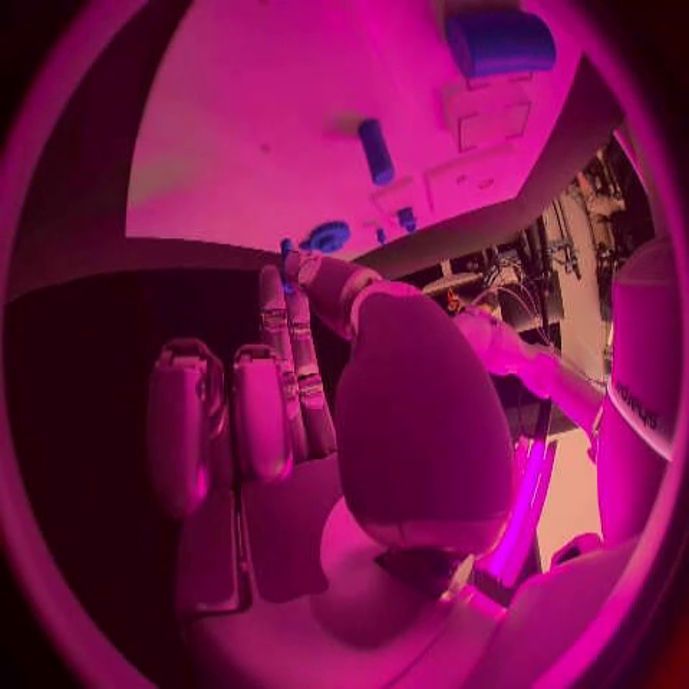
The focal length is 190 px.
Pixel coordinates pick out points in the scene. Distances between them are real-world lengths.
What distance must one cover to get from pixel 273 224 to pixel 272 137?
113 mm

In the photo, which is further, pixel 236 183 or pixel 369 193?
pixel 369 193

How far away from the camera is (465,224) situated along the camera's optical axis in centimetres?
33.2

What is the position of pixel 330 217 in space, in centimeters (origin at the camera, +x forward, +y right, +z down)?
(22.6, -1.1, -12.9)

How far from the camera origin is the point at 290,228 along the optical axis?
8.93 inches

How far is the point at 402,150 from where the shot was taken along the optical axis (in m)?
0.135

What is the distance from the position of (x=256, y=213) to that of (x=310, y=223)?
0.074m

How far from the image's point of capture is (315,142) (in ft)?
0.370

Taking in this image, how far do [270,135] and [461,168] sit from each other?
0.645 ft

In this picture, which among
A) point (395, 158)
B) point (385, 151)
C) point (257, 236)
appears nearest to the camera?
point (385, 151)

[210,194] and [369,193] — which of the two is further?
[369,193]

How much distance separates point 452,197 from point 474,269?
153.2 cm

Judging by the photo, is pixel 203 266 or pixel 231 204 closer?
pixel 231 204

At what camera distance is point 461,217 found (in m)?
0.296

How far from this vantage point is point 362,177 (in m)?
0.164

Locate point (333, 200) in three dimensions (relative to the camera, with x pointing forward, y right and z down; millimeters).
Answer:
(194, -6, -129)

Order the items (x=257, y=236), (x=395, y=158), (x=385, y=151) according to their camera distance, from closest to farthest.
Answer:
(x=385, y=151)
(x=395, y=158)
(x=257, y=236)

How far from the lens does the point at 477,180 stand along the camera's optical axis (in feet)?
0.572

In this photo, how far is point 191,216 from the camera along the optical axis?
13.2cm

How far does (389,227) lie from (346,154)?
0.174m

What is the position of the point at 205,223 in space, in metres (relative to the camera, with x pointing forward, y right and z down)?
(0.152, -0.135, -0.098)

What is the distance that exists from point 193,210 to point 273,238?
4.67 inches

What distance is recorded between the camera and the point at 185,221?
13.5 centimetres
